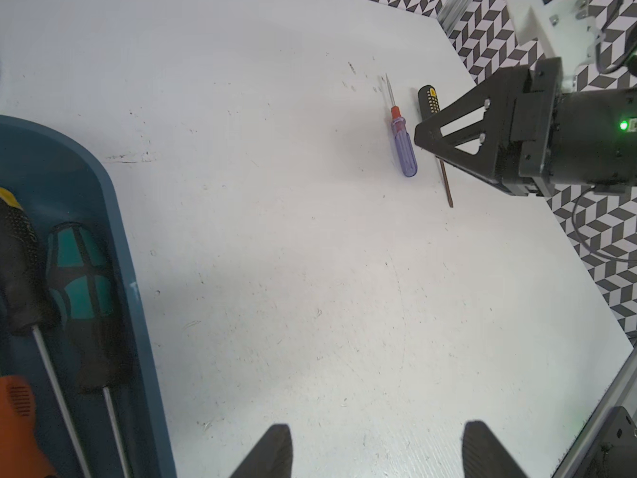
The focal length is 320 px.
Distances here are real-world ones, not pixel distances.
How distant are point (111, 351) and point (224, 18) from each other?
37.7 cm

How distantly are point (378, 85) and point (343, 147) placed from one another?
0.518 feet

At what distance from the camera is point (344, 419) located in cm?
26.1

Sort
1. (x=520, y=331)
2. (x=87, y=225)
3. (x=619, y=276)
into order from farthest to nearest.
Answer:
(x=619, y=276) > (x=520, y=331) > (x=87, y=225)

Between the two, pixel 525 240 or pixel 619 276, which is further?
pixel 619 276

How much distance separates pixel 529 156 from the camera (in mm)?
184

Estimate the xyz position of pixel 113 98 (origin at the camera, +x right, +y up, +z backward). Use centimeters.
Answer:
(-17.6, 11.4, -31.3)

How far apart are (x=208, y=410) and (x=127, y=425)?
0.047 m

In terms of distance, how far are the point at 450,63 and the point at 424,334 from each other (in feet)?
1.777

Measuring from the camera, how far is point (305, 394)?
259mm

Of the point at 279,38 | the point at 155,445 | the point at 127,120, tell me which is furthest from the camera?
the point at 279,38

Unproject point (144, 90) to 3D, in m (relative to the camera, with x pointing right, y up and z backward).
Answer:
(-0.158, 0.128, -0.328)

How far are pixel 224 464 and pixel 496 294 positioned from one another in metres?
0.349

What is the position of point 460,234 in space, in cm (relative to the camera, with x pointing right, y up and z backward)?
(19.6, 0.6, -41.5)

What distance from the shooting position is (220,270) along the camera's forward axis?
0.913ft

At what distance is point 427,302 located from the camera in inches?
13.54

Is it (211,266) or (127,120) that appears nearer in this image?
(211,266)

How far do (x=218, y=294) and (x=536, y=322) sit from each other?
1.315ft

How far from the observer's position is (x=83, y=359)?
0.204 meters

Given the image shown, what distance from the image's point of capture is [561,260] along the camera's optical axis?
1.603 ft

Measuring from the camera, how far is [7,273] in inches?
8.28

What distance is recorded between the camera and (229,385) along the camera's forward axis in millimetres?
244
